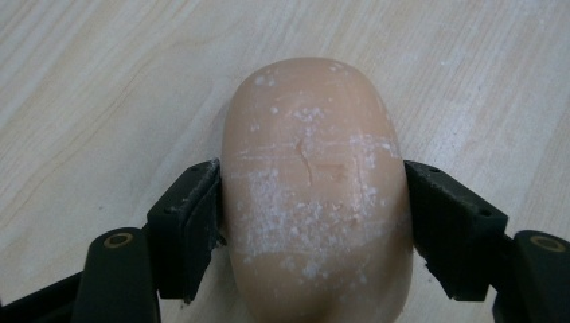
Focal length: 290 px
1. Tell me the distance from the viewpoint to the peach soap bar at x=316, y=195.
7.2 centimeters
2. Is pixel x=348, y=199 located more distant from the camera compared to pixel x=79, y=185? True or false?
false
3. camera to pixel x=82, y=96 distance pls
11.3 centimeters
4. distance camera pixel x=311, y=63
8.5 centimeters
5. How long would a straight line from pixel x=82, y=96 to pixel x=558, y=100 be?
18.6 centimeters
